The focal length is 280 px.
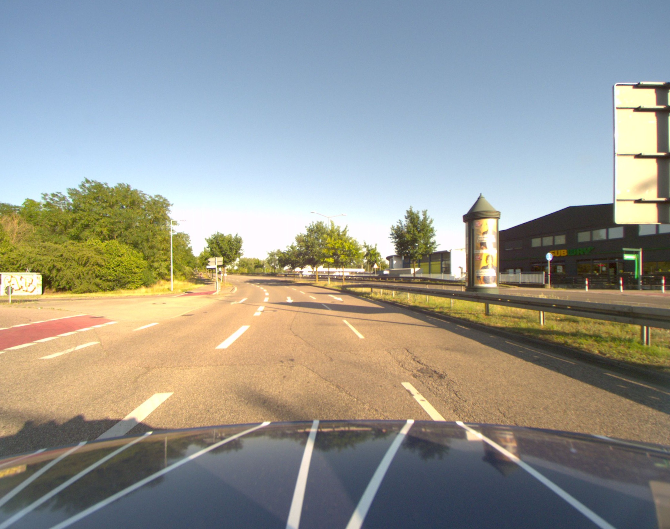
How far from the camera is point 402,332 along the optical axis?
8059mm

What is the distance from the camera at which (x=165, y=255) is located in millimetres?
38047

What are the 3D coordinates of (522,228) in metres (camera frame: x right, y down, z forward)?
(22.74, -4.26, 36.11)

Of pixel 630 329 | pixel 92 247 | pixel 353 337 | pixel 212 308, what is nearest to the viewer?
pixel 630 329

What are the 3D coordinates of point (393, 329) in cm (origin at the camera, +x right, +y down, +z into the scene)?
(173, 199, 842)

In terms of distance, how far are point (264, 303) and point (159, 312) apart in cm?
575

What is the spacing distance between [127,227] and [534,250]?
1978 inches

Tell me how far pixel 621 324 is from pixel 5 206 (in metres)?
82.3

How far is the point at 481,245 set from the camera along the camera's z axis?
14615mm

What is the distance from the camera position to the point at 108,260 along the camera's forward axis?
90.4ft

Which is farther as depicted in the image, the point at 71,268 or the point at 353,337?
the point at 71,268

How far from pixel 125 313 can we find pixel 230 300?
7032 millimetres

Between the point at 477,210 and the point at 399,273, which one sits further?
the point at 399,273

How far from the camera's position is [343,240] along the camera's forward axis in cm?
3346

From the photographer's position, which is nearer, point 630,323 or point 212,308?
point 630,323

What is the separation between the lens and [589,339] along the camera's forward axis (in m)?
6.26

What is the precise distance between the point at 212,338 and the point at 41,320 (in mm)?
9245

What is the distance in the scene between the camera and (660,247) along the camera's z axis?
25504mm

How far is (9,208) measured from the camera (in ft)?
164

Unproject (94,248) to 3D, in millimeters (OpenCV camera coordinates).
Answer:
(-24606, -1636, 26969)

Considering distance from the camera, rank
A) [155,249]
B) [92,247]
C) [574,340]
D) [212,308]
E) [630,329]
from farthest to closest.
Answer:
1. [155,249]
2. [92,247]
3. [212,308]
4. [574,340]
5. [630,329]

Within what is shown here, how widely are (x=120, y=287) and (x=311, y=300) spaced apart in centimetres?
2435

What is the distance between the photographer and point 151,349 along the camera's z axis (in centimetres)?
641
